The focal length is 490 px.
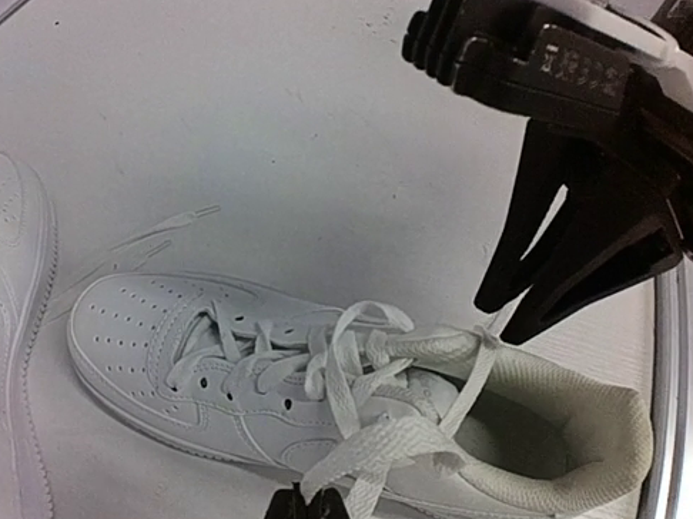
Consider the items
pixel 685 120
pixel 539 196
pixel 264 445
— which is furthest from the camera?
pixel 264 445

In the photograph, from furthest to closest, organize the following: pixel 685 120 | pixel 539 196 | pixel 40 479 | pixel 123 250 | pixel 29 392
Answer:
pixel 123 250 > pixel 29 392 > pixel 40 479 > pixel 539 196 > pixel 685 120

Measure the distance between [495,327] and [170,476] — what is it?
0.215m

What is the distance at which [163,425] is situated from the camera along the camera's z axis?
0.686 feet

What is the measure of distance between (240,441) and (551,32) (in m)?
0.187

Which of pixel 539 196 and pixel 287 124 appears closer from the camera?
pixel 539 196

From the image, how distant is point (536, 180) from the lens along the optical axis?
6.31 inches

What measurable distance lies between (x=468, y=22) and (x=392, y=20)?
1.393ft

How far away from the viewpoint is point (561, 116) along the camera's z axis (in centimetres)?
9.6

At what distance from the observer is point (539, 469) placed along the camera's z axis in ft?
0.722

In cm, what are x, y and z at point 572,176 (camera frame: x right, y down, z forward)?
(8.0, -2.9, 15.7)

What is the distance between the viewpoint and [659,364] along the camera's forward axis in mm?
297

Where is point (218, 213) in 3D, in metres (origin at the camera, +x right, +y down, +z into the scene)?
(-0.086, -0.031, 0.320)

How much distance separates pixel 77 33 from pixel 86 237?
0.267 metres

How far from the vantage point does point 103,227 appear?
30.3cm

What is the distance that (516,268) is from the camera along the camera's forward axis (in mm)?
177

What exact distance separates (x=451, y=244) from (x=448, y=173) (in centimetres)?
6.4

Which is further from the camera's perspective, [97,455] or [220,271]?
[220,271]

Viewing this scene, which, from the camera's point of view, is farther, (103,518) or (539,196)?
(103,518)

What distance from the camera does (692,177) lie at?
120mm

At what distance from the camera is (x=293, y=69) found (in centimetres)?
40.2

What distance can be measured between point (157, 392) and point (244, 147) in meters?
0.209

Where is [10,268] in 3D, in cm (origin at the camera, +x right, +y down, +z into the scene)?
(-18.6, 0.5, 22.5)
